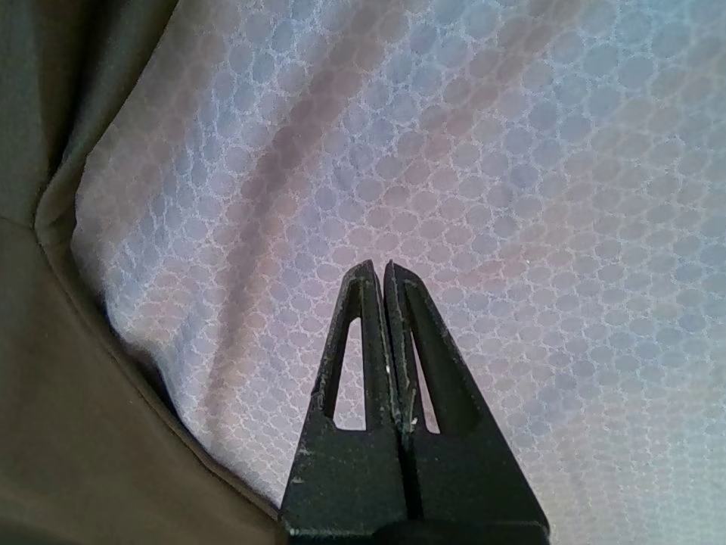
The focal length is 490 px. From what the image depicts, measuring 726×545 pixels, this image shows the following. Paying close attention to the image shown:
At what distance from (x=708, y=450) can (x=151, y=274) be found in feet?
0.722

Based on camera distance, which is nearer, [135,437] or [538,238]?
[538,238]

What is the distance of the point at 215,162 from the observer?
139 mm

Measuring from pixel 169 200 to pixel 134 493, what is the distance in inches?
6.64

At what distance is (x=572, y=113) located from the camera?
0.136 meters

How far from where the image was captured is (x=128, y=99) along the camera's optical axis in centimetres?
14.0

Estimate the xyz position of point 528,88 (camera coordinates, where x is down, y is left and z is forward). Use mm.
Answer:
(-49, -44, 134)

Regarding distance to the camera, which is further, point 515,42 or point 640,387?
point 640,387

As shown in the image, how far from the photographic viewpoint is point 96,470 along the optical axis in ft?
0.747

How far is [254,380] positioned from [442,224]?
3.81 inches

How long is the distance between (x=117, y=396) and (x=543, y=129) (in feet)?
0.622

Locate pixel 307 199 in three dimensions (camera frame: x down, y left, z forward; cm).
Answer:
(-2.2, 1.7, 14.9)

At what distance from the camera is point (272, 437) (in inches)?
8.24

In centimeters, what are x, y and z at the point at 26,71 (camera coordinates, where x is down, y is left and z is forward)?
(-5.4, 9.0, 12.5)

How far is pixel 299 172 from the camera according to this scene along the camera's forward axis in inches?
5.71

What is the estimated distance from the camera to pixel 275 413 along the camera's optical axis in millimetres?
200

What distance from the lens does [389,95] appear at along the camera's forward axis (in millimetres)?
135

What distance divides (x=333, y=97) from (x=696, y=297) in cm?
12.9

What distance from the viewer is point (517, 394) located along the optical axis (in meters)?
0.187

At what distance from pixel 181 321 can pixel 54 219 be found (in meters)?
0.054
